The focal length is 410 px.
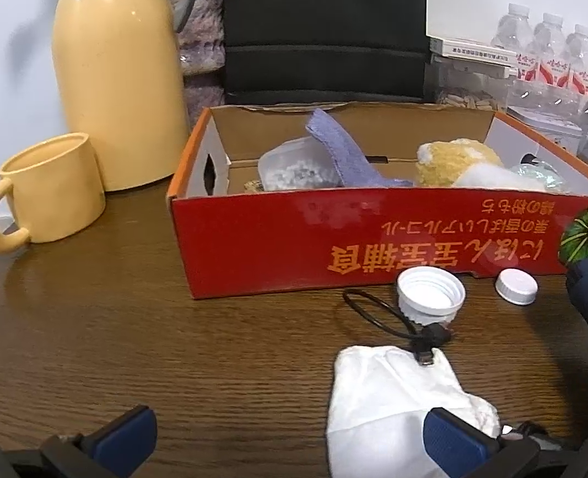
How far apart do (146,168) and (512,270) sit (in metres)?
0.356

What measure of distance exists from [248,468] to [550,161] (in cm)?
37.1

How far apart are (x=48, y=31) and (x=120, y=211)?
49.3cm

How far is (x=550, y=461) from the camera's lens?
0.240 ft

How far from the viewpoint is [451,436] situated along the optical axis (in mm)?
108

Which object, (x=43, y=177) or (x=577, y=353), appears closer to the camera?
(x=577, y=353)

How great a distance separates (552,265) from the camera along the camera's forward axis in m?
0.264

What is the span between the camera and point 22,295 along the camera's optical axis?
26.8 cm

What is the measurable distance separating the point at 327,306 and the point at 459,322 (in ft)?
0.269

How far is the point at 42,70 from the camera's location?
0.610m

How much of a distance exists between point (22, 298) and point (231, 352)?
0.608 feet

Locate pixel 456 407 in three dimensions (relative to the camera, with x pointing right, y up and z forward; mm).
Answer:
(76, -75, 167)

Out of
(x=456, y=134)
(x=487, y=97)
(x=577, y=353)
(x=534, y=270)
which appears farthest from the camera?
(x=487, y=97)

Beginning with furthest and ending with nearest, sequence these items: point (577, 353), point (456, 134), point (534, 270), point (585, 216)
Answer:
1. point (456, 134)
2. point (534, 270)
3. point (585, 216)
4. point (577, 353)

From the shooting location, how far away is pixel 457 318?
0.233m

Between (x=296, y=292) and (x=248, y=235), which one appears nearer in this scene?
(x=248, y=235)

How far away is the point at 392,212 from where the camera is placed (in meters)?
0.228

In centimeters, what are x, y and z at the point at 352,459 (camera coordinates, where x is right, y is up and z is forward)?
(2.4, -8.8, 14.7)

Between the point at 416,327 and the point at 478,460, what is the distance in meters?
0.136

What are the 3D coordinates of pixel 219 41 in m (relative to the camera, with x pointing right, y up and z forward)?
(-0.098, 0.271, 0.501)

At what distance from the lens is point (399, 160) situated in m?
0.452

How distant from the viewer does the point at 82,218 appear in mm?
346

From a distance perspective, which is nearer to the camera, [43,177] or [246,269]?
[246,269]
